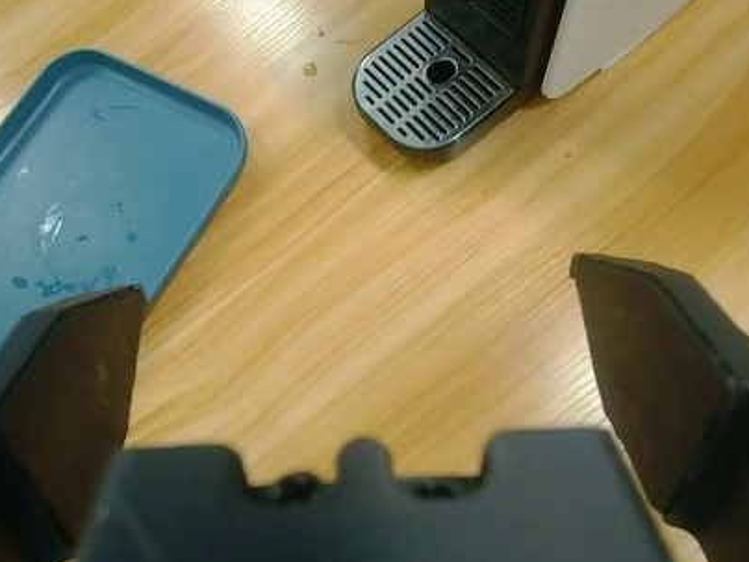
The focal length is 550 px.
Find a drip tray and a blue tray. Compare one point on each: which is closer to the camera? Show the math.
Drip tray: pixel (427, 88), depth: about 33.5 cm
Blue tray: pixel (101, 178), depth: about 37.2 cm
Comparison: 33.5 < 37.2
Answer: drip tray
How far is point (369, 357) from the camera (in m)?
0.322
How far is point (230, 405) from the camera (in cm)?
32.4
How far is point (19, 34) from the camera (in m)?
0.412
